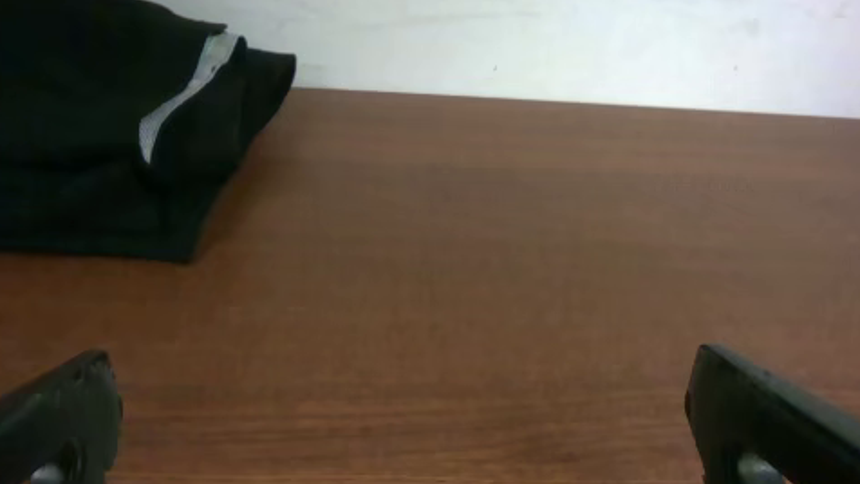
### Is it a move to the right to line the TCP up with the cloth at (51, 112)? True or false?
false

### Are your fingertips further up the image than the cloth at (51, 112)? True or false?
False.

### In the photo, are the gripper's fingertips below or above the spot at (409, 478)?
The gripper's fingertips appear above the spot at (409, 478) in the photo.

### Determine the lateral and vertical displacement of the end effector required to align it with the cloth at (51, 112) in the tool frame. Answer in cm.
The gripper should go 21.2 centimeters left and 4.9 centimeters down.

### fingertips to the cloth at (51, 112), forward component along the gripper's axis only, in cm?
25.5 centimeters in the pointing direction.

